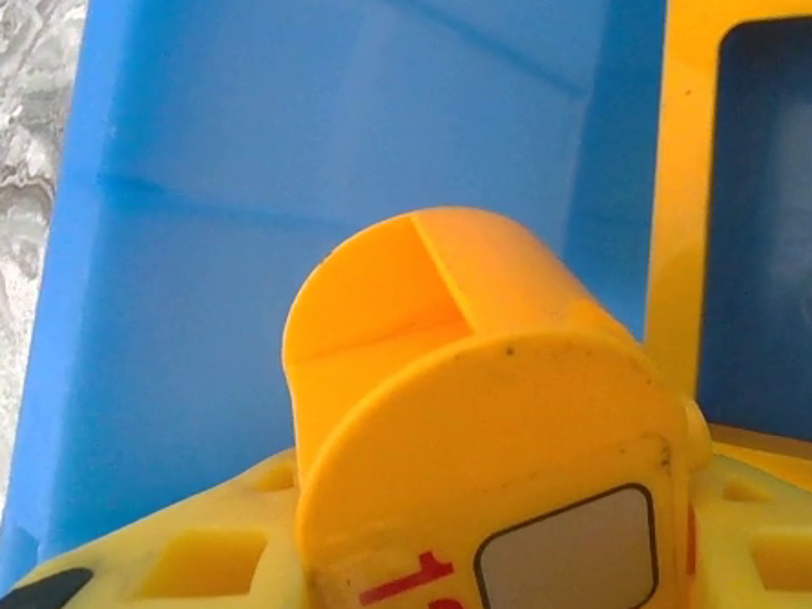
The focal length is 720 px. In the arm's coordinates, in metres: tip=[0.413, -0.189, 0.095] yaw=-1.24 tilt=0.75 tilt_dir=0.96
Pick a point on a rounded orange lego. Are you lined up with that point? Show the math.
Rounded orange lego: at (477, 414)
Going straight down, the gripper lands at: (663, 438)
Offset right in the picture ≈ 0.013 m (measured parallel to the ground, though from here the point appears left of the landing spot)
Offset up in the picture ≈ 0.014 m
Picture right, in the arm's axes = (cos(yaw), sin(yaw)) = (cos(-1.24), sin(-1.24)) = (0.325, -0.946)
Picture up, in the arm's axes = (-sin(yaw), cos(yaw)) = (0.946, 0.325)
Move = offset right × picture right + offset up × picture up = 0.013 × (0.325, -0.946) + 0.014 × (0.946, 0.325) = (0.017, -0.008) m
Goal = tip + move = (0.413, -0.189) + (0.017, -0.008) = (0.430, -0.197) m
Distance to move = √(0.017² + (-0.008)²) = 0.019 m
Lined up (within 0.02 m)? 0.019 < 0.02, so yes
